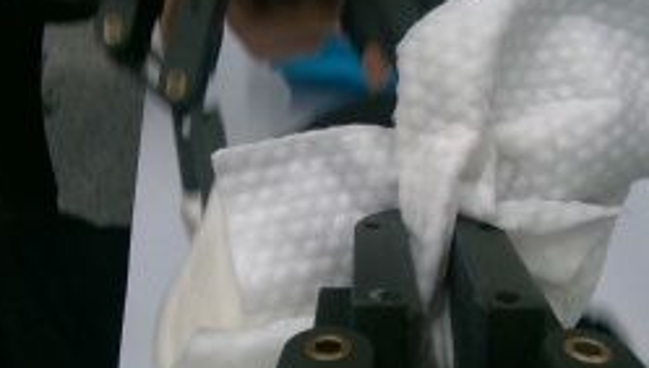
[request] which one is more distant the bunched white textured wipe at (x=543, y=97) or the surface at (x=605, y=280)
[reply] surface at (x=605, y=280)
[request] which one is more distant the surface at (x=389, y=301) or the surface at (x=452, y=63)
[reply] surface at (x=452, y=63)
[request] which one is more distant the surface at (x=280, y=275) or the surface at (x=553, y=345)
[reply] surface at (x=280, y=275)
